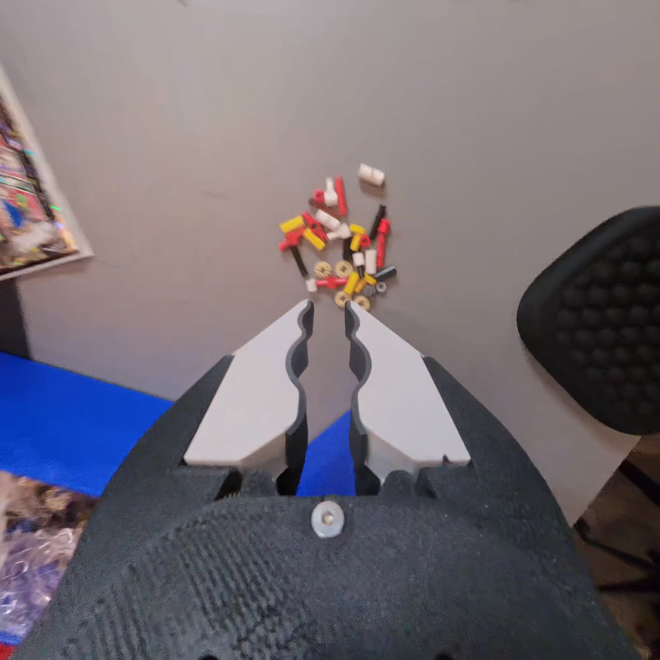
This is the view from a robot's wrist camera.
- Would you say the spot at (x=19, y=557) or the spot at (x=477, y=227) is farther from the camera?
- the spot at (x=19, y=557)
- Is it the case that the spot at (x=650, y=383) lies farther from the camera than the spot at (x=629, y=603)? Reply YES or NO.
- NO
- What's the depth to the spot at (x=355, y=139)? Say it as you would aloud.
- one hundred eighty-four millimetres
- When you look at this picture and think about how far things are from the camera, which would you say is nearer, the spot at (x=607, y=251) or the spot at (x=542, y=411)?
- the spot at (x=607, y=251)
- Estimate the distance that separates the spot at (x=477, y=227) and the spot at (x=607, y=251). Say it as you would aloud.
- eighty-three millimetres
